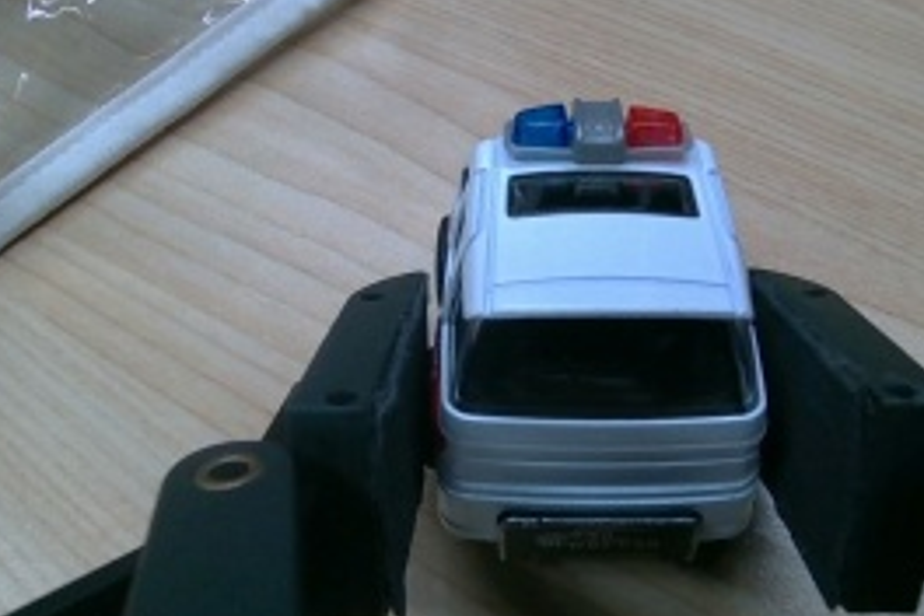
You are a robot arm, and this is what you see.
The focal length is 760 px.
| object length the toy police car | 0.051 m |
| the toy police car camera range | 0.079 m |
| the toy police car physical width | 0.033 m |
